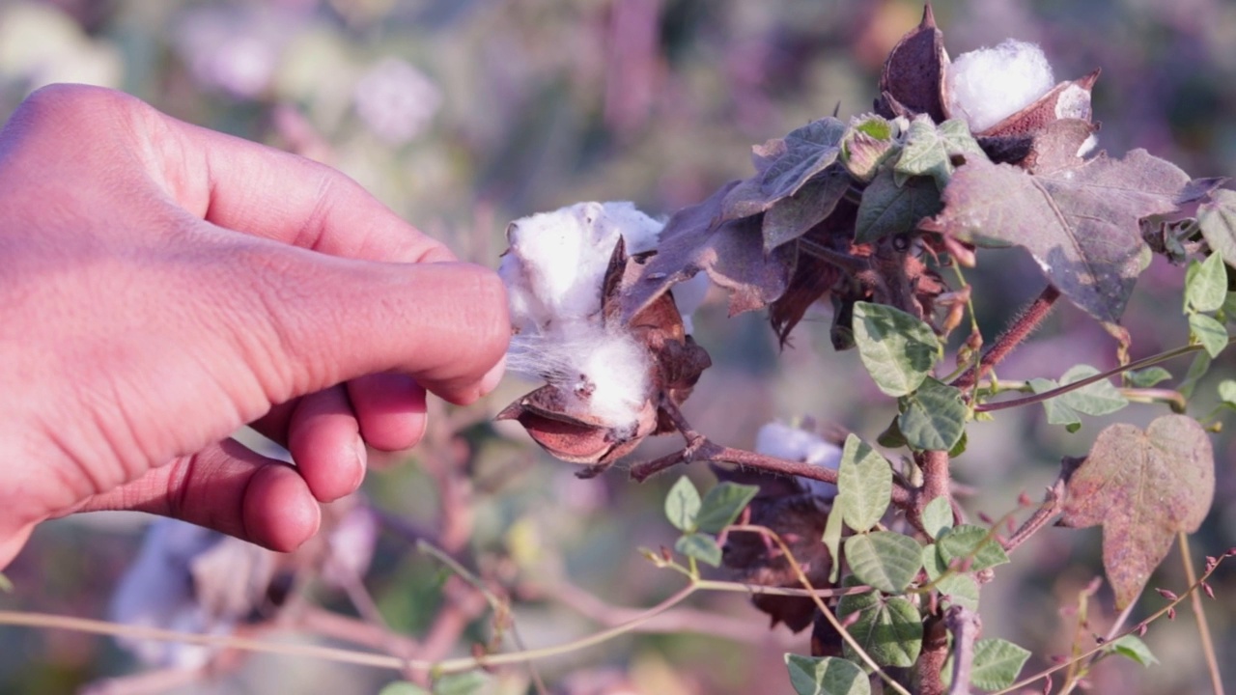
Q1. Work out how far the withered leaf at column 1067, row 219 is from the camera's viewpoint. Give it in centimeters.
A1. 34.3 centimeters

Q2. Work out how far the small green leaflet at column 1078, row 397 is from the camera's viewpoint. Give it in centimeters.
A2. 38.3 centimeters

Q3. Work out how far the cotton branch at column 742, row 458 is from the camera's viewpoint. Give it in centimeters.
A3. 36.9 centimeters

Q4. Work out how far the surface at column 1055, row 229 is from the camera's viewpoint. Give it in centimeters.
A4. 34.0 centimeters

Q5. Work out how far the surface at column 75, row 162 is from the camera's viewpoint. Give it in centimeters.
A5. 37.0 centimeters

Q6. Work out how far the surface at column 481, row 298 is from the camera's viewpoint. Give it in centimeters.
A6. 36.3 centimeters

